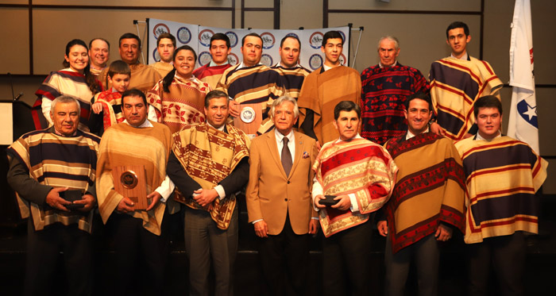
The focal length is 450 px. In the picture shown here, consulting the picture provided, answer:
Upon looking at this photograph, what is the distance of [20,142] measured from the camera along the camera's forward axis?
9.88 ft

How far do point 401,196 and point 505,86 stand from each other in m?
4.11

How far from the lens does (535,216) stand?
2.91 metres

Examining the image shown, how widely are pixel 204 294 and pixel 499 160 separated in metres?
2.10

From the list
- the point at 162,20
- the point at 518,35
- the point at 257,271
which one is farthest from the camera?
the point at 162,20

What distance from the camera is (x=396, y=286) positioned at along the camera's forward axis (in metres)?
2.84

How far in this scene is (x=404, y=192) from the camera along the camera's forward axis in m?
2.91

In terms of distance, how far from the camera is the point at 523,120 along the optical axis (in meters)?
3.96

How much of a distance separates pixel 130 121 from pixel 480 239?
2421 millimetres

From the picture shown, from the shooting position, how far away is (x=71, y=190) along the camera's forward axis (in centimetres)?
295

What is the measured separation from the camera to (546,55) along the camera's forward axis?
6.03 m

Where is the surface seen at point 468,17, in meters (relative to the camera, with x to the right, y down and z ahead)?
(2.54, -1.75, 6.03)

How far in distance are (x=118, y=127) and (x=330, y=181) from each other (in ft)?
4.79

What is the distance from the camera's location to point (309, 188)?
3.05 m

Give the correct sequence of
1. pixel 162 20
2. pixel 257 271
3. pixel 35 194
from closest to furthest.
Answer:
pixel 35 194
pixel 257 271
pixel 162 20

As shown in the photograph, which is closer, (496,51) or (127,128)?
(127,128)

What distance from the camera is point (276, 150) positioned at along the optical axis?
306 cm

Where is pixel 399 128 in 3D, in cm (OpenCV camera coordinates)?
(101, -16, 375)

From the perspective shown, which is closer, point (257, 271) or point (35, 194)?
point (35, 194)

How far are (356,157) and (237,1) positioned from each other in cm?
388

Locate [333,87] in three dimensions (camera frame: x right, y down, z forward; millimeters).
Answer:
(462, -498, 3729)

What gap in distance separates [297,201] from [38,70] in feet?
15.4

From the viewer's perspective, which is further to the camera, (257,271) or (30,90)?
(30,90)
